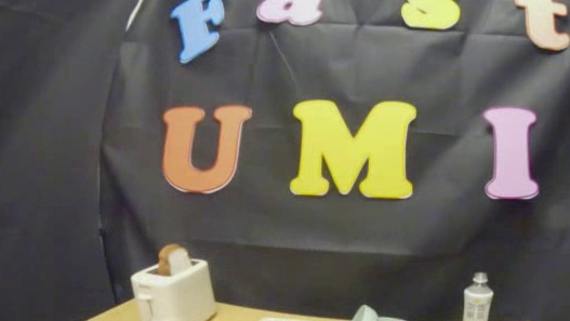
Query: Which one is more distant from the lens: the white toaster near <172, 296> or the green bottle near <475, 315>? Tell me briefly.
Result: The white toaster is deeper.
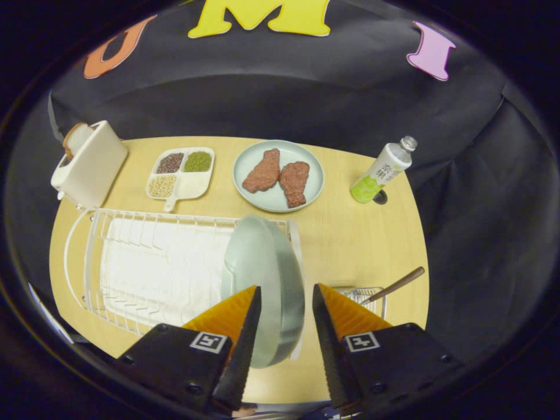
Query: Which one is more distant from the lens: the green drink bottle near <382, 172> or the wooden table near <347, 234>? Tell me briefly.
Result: The wooden table is deeper.
